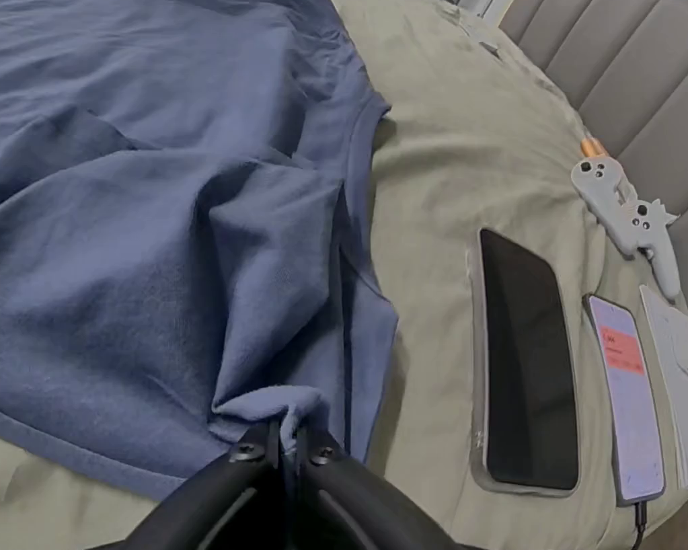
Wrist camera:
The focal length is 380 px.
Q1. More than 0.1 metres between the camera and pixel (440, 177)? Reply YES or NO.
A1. YES

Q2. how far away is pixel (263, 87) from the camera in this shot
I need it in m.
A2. 0.242 metres

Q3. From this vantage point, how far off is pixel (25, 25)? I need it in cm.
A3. 19.8 centimetres

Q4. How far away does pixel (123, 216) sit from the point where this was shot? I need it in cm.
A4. 13.0 centimetres

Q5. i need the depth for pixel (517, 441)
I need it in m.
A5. 0.167 metres

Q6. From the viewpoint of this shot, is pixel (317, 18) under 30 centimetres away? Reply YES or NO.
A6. NO

